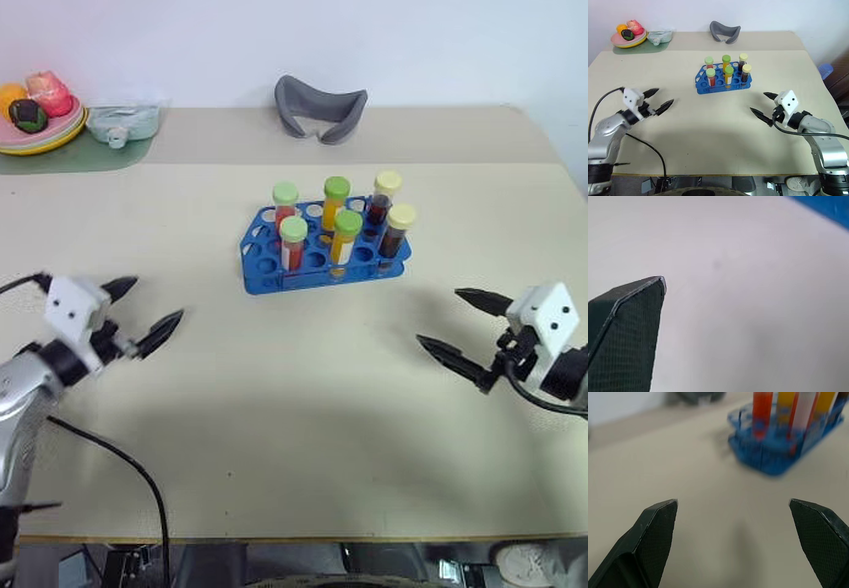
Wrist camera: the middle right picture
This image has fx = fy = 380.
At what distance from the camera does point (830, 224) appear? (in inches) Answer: 8.8 in
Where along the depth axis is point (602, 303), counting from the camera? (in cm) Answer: 7.6 cm
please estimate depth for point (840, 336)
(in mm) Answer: 176 mm
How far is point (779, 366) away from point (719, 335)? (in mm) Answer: 31 mm
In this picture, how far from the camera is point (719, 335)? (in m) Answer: 0.178 m
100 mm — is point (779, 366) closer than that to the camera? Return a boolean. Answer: false
